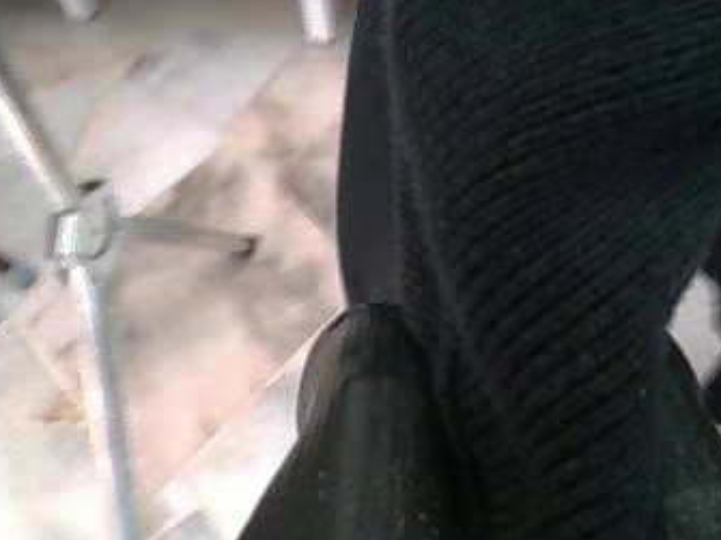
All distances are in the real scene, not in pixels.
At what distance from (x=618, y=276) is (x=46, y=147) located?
0.666 m

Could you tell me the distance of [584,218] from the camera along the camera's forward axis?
5.8 centimetres

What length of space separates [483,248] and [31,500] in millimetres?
914

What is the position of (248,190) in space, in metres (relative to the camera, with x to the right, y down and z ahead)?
(-0.134, -0.098, 1.083)

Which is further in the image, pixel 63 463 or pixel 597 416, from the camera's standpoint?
pixel 63 463

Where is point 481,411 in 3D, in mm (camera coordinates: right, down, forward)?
(9, 10, 61)

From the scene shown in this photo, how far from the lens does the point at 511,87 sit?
60mm

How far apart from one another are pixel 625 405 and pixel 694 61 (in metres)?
0.024

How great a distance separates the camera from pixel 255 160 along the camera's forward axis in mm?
1112

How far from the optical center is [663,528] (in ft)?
0.187

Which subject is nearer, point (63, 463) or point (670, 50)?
point (670, 50)

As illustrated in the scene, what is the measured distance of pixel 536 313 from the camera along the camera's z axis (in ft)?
0.190

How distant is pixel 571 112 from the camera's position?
59 mm

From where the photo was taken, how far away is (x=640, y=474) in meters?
0.057

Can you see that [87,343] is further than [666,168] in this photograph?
Yes

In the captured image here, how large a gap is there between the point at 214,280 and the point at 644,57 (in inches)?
38.09

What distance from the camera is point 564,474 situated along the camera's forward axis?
0.186ft

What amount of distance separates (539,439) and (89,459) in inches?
35.68

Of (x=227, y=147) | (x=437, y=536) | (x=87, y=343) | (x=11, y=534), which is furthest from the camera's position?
(x=227, y=147)

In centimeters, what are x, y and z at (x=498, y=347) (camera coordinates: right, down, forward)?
(1.0, 0.5, 5.9)

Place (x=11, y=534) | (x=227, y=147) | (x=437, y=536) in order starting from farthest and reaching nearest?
(x=227, y=147), (x=11, y=534), (x=437, y=536)

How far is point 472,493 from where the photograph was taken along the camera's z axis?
0.061 m
